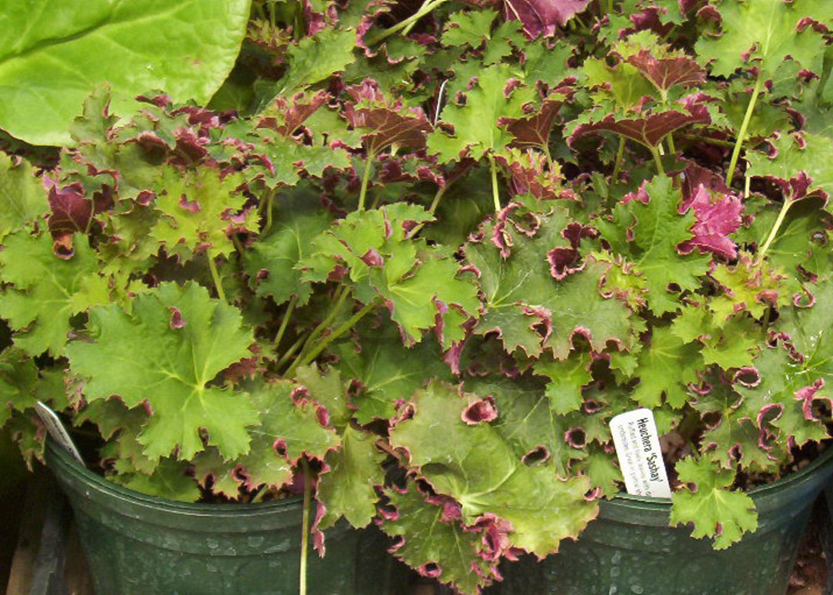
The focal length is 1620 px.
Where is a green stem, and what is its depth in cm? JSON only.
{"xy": [744, 129], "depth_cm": 97.3}
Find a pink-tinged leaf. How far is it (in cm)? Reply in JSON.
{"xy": [647, 123], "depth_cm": 92.2}
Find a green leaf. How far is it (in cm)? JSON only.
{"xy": [491, 474], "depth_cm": 87.1}
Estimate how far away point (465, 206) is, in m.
0.98
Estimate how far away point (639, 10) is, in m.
1.06
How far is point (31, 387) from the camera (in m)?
0.91
